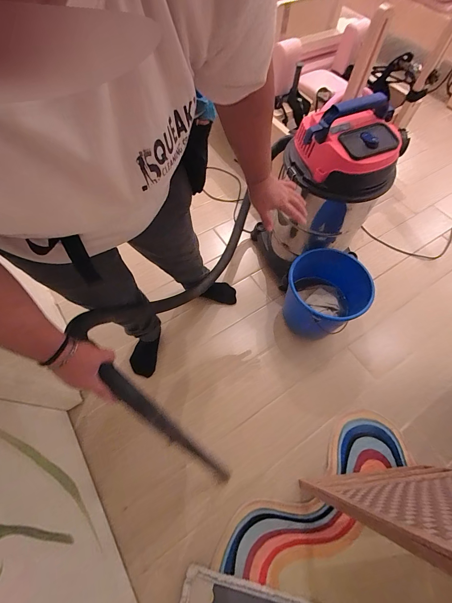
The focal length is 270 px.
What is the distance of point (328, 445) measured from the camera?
88.1 cm

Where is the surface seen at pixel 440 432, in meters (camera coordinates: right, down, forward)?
(0.746, 0.456, 0.945)

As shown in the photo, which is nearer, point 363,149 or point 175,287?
point 363,149

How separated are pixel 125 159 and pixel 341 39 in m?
1.577

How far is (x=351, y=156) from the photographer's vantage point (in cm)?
68.4

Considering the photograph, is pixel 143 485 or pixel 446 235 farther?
pixel 446 235

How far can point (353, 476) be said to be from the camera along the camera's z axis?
813mm

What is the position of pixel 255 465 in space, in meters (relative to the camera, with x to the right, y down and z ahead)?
(0.093, 0.521, 0.865)

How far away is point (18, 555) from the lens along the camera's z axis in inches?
18.30

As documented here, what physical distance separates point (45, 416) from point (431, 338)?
1435 millimetres

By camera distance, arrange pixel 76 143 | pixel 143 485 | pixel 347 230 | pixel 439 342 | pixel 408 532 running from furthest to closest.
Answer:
pixel 439 342, pixel 347 230, pixel 143 485, pixel 408 532, pixel 76 143

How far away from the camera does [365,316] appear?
1.064 meters

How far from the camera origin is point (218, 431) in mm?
913

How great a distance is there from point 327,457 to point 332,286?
0.583m

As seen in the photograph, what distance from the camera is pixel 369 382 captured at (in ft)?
3.277

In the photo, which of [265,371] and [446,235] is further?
[446,235]

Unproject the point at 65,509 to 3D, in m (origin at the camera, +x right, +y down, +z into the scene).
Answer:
(-0.374, 0.483, 0.633)

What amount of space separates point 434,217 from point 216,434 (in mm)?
1503

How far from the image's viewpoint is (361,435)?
2.950ft

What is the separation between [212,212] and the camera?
4.411 ft

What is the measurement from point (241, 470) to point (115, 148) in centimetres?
92.9

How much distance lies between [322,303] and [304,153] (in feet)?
1.665

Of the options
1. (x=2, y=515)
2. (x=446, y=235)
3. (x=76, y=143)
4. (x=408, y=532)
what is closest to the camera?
(x=76, y=143)
